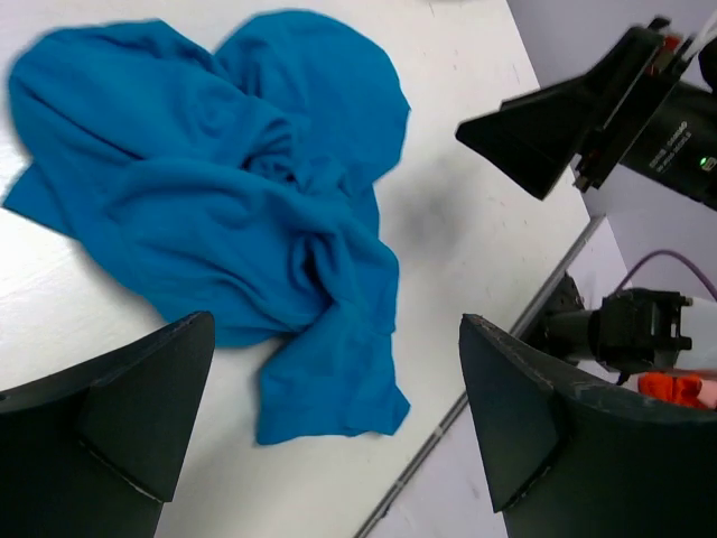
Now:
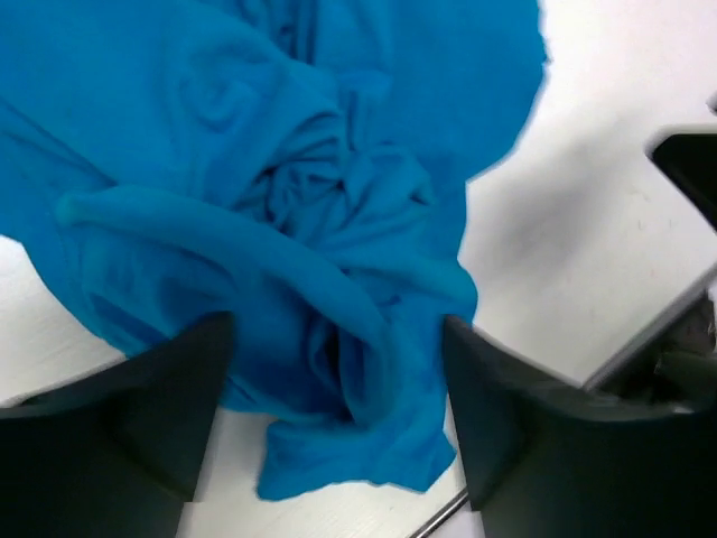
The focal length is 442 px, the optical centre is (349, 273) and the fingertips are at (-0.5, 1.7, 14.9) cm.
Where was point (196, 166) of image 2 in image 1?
[203, 153]
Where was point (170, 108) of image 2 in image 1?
[184, 120]
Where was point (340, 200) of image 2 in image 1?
[293, 185]
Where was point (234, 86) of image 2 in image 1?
[220, 112]
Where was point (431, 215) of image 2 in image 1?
[352, 205]
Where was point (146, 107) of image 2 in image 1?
[169, 120]
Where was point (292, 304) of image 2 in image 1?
[279, 231]
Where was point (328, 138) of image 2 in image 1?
[285, 134]
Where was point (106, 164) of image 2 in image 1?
[145, 148]
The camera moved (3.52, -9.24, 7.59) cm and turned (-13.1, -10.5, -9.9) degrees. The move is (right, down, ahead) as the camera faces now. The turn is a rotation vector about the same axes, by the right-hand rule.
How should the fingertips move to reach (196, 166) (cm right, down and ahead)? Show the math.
In image 1: (203, 153)
Lens distortion: small
Without the rotation = (203, 153) rotated by (13.1, 10.5, 9.9) degrees = (311, 24)
Parallax in y = 24 - 166 = -142 px
Pixels from centre = 24 - 273 = -249 px
Depth = (focal length * move down - pixels from centre * move ahead) / parallax = (442 * (-9.24) - (-249) * 7.59) / (-142) = (-4084.08 - (-1889.91)) / (-142) = -2194.17 / (-142) = 15.5 cm
Right of the camera = (x - centre x) * depth / focal length = (196 - 349) * 15.5 / 442 = -5.4 cm
Down from the camera = (y - centre y) * depth / focal length = (166 - 273) * 15.5 / 442 = -3.8 cm
From the fingertips = (right, down, depth) - fingertips = (-5.4, -3.8, 15.5) - (-0.5, 1.7, 14.9) = (-4.9, -5.5, 0.6) cm
Between the fingers? no
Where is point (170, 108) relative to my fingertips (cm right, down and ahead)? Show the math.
In image 1: (184, 120)
Lens distortion: small
Without the rotation = (184, 120) rotated by (13.1, 10.5, 9.9) degrees = (297, -16)
Parallax in x = 297 - 170 = 127 px
Pixels from centre = 297 - 349 = -52 px
Depth = (focal length * move right - pixels from centre * move ahead) / parallax = (442 * 3.52 - (-52) * 7.59) / 127 = (1555.84 - (-394.68)) / 127 = 1950.52 / 127 = 15.4 cm
Right of the camera = (x - centre x) * depth / focal length = (170 - 349) * 15.4 / 442 = -6.2 cm
Down from the camera = (y - centre y) * depth / focal length = (108 - 273) * 15.4 / 442 = -5.7 cm
From the fingertips = (right, down, depth) - fingertips = (-6.2, -5.7, 15.4) - (-0.5, 1.7, 14.9) = (-5.7, -7.4, 0.5) cm
Between the fingers? no
